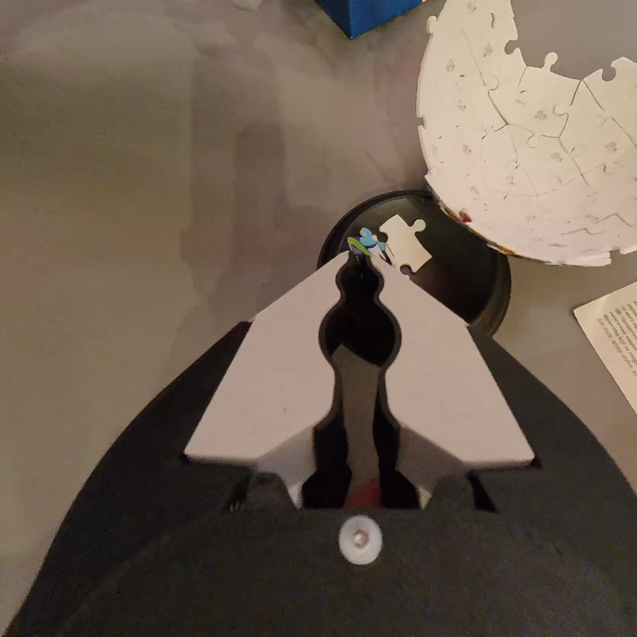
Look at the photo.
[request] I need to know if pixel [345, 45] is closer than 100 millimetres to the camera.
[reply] Nope
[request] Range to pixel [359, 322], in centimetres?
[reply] Around 15.7 centimetres
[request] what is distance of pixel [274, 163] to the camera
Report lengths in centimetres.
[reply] Around 19.6 centimetres
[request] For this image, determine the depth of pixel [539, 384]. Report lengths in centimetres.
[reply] Around 7.4 centimetres
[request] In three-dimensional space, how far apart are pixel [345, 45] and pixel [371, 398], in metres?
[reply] Around 0.207 metres
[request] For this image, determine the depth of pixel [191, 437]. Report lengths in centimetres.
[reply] Around 7.2 centimetres
